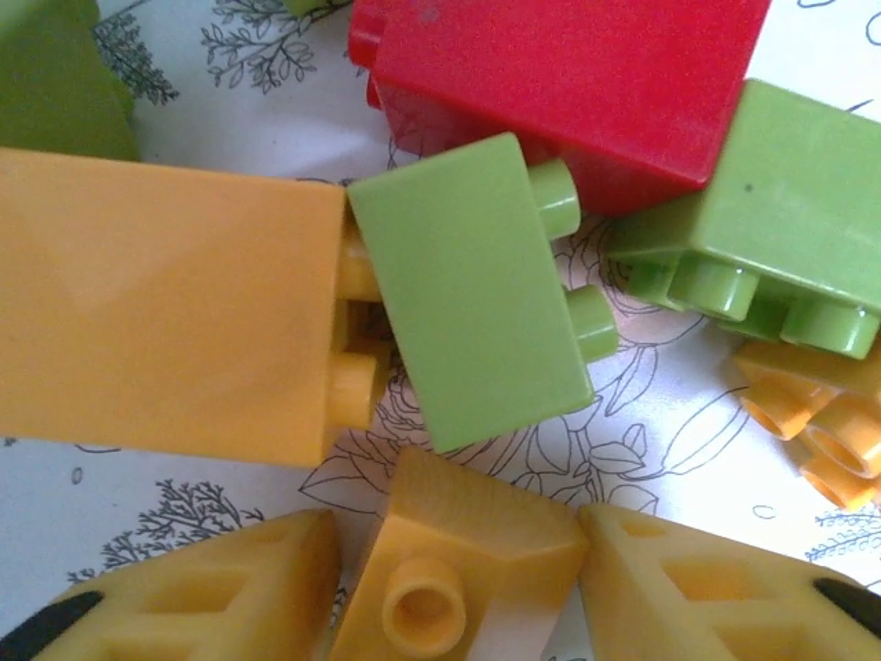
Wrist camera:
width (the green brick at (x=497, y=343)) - 19 millimeters
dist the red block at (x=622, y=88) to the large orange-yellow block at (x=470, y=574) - 61 millimeters
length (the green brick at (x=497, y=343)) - 31 millimeters
